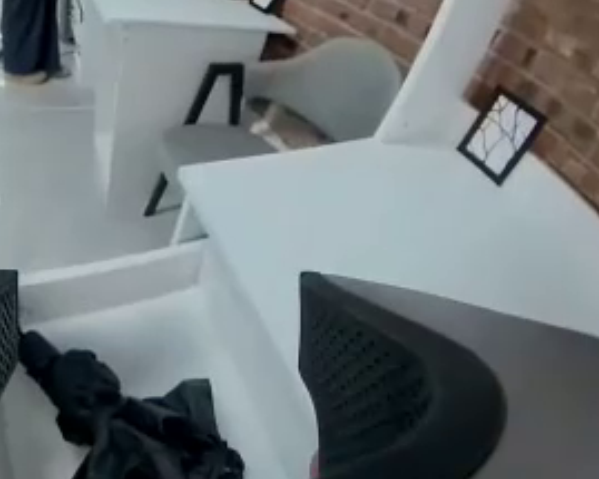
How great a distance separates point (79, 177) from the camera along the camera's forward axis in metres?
1.117

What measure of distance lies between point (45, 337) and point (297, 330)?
0.311 metres

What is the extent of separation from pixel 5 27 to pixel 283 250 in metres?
1.748

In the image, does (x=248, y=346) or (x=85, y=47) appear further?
(x=85, y=47)

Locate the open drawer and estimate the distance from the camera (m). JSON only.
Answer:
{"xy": [90, 292], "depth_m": 0.382}

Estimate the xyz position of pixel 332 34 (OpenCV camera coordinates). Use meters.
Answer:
(0.133, -0.568, 0.896)

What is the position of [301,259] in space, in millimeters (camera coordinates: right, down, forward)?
(2, 20, 359)

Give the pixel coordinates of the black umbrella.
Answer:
[128,440]

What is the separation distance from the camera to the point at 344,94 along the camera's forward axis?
2.848 feet

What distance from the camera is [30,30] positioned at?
1.025 metres

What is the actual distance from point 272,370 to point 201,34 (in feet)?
2.617

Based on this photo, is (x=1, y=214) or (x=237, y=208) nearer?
(x=237, y=208)

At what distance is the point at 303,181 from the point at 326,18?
0.722m

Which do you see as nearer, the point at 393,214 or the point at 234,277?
the point at 234,277

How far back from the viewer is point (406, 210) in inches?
19.26

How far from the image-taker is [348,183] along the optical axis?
1.556ft

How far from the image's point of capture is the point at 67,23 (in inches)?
51.40

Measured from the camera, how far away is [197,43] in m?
0.775

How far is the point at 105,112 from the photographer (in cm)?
91.0
